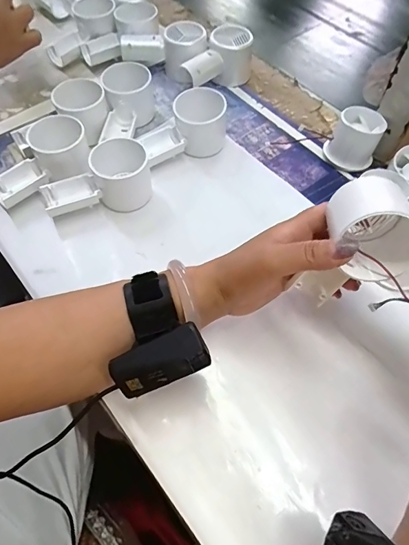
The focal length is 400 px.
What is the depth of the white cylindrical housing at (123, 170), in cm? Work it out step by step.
Opposite edges: (120, 138), (120, 212)
True size ≈ 7.8 cm
Apparent size = 212 - 138 = 74 px
Distance from the camera = focal length · true size / apparent size = 400 · 7.8 / 74 = 42.2 cm
